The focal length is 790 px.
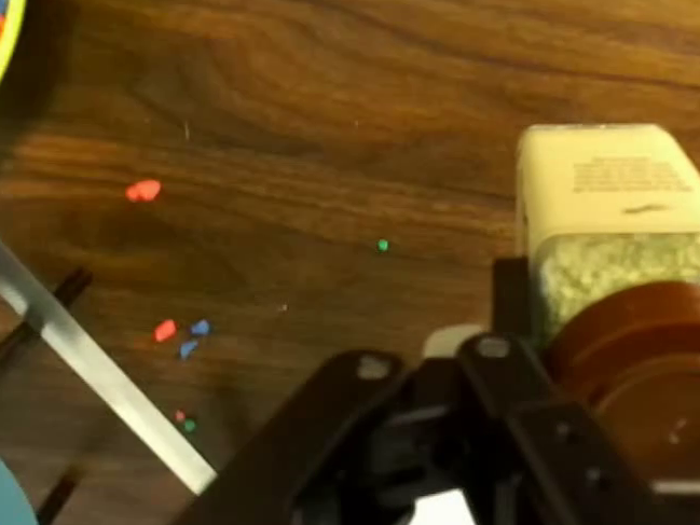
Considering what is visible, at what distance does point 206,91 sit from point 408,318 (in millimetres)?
118

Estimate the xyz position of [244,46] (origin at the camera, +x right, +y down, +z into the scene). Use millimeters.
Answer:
(-38, -79, 296)

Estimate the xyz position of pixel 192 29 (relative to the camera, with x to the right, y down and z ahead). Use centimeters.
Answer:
(-5.6, -8.4, 29.6)

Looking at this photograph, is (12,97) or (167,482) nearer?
(12,97)

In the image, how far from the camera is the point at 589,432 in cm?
9.4

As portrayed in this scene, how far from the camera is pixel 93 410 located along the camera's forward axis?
13.85 inches

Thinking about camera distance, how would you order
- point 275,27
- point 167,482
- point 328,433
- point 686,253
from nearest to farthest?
point 328,433 → point 686,253 → point 275,27 → point 167,482

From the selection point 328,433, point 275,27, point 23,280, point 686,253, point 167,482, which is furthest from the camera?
point 167,482

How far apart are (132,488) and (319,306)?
117 mm

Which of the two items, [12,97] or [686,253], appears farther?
[12,97]

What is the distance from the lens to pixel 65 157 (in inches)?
12.44

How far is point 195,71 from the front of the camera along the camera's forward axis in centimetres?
30.1

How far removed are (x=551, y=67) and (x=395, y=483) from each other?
212mm

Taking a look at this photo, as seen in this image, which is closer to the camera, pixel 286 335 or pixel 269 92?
pixel 269 92

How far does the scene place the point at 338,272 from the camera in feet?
1.061

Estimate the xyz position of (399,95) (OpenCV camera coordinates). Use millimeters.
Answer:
(19, -63, 297)

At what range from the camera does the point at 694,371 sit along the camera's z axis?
4.63 inches

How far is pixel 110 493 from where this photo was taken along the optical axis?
0.366 metres

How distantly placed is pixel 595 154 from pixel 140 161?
7.68 inches

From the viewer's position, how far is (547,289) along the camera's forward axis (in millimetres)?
139

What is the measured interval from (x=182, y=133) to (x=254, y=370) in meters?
0.101

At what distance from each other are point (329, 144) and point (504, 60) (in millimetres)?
74

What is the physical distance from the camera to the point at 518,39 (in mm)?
286
